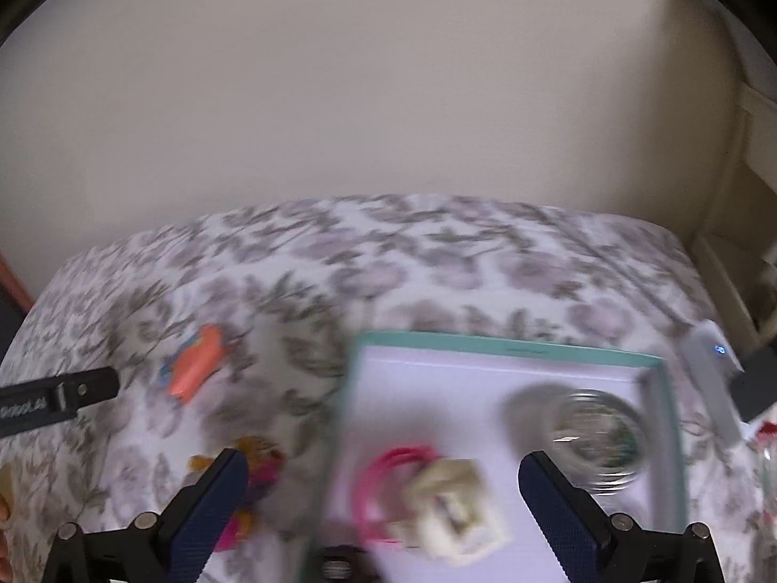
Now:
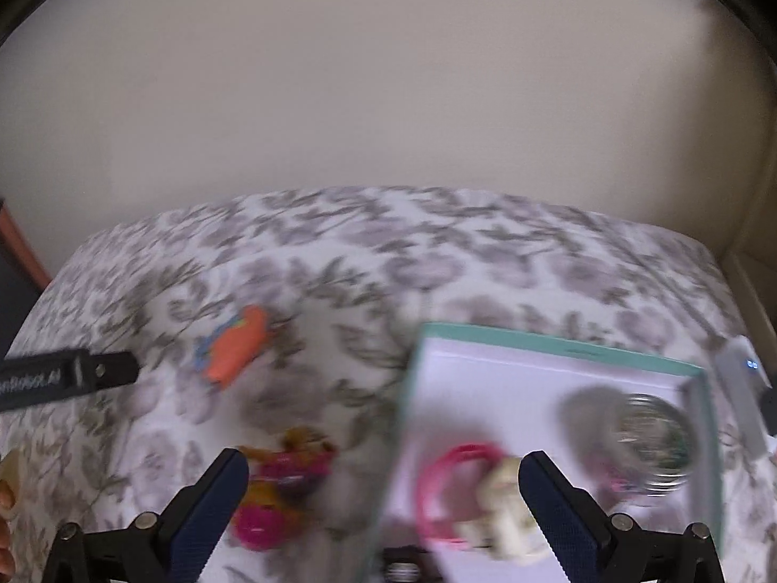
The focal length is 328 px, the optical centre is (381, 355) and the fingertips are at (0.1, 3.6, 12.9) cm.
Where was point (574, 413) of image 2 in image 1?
[517, 412]
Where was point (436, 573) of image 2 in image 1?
[373, 572]
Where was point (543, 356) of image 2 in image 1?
[483, 357]
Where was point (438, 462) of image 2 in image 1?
[373, 466]
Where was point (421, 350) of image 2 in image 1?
[358, 358]
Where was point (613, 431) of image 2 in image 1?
[552, 430]
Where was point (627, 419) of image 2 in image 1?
[568, 417]
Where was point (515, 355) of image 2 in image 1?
[454, 357]
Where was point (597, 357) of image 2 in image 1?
[541, 354]
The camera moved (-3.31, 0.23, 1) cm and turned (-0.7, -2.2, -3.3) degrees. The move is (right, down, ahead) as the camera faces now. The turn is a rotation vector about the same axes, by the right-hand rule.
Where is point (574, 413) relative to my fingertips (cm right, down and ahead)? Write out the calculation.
Same point in image 1: (517, 412)
Lens distortion: too large to triangulate
Estimated depth ≈ 19.0 cm
Right of the camera ≈ 13.0 cm
Down from the camera ≈ 3.9 cm
Offset = (right, down, depth) − fingertips = (13.0, 3.9, 19.0) − (0.1, 3.6, 12.9) = (12.9, 0.3, 6.1) cm
If I closed now, would that point be between the fingertips? no
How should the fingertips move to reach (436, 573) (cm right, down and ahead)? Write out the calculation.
Same point in image 1: (373, 572)
Lens distortion: too large to triangulate
Estimated depth ≈ 13.2 cm
Right of the camera ≈ 2.7 cm
Down from the camera ≈ 10.5 cm
Offset = (right, down, depth) − fingertips = (2.7, 10.5, 13.2) − (0.1, 3.6, 12.9) = (2.6, 6.9, 0.3) cm
If I closed now, would that point be between the fingertips? no
